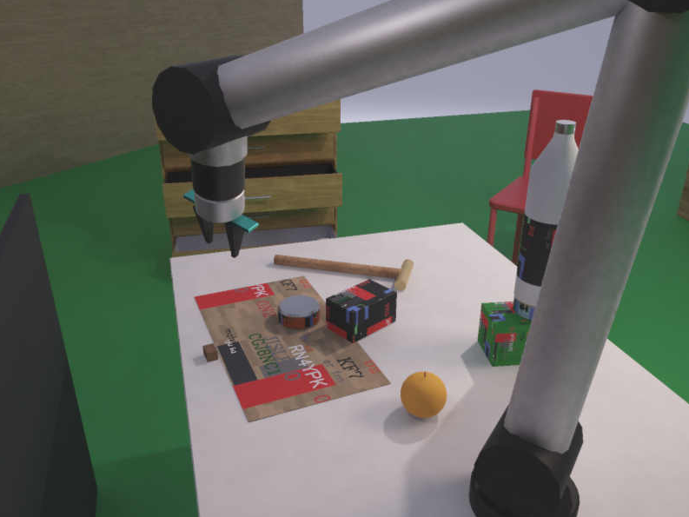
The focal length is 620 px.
<question>What's the camera depth reading for the bottle at (544,209) (mm)? No need to be exact. Just the number.</question>
<answer>1001</answer>
<question>How far do you reckon the hammer at (351,268) is from the bottle at (544,209) (mm)? No need to be exact. Just the number.</question>
<answer>539</answer>
<question>How far away from the viewer does the box at (361,310) sit (mm)? No need to be exact. Just the number.</question>
<answer>1164</answer>
<question>What's the depth to the hammer at (351,268) (mm)? No need to be exact. Just the number.</question>
<answer>1432</answer>
<question>depth of the can at (299,312)
Give it in mm. No need to be exact. Just the number.</question>
<answer>1217</answer>
<question>Order the spot at (453,273) and the spot at (296,115) by distance to the camera: which is closest?</question>
<answer>spot at (453,273)</answer>
<question>Give the depth of the spot at (206,211) relative to the camera. Give it in mm. No need to be exact. Just the number.</question>
<answer>873</answer>
<question>Report the depth difference of the spot at (354,304) with respect to the spot at (223,89). Give it in mm. No need to be exact. Just the number.</question>
<answer>442</answer>
